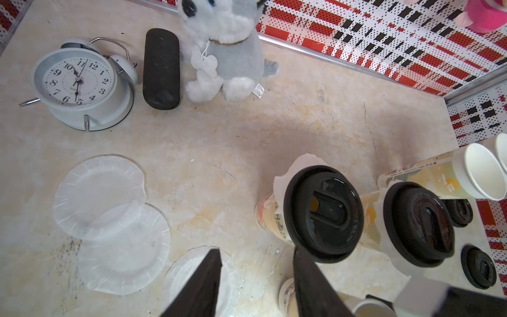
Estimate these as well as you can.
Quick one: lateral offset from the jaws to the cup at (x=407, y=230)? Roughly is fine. right by 16cm
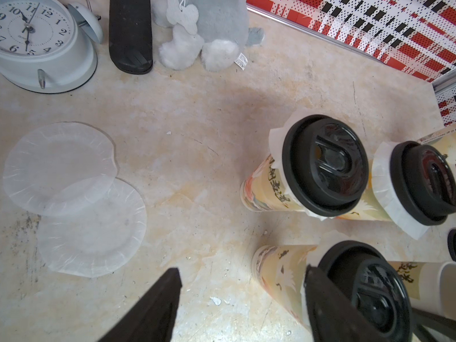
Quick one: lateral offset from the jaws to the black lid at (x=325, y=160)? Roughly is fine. right by 7cm
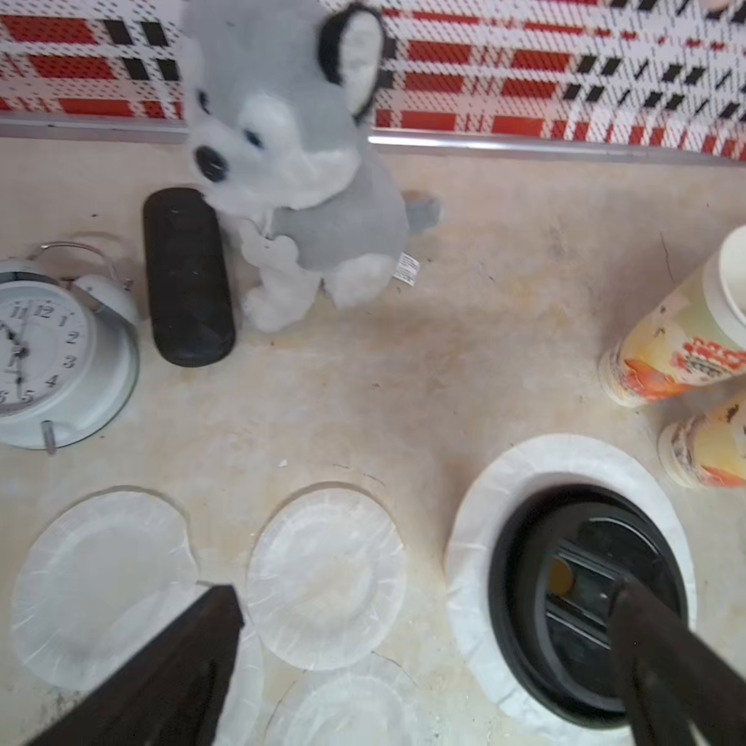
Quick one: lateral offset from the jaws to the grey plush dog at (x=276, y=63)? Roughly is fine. left by 7cm
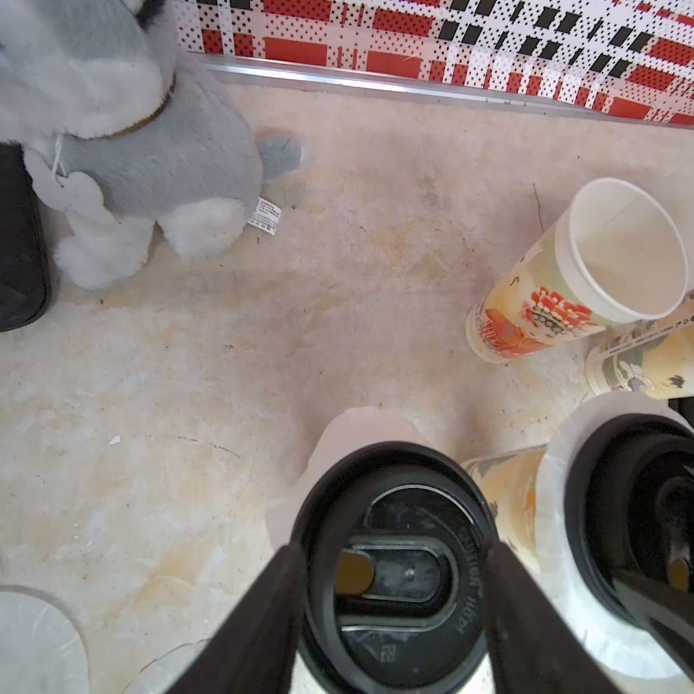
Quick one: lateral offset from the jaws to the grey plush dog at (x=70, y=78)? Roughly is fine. left by 15cm
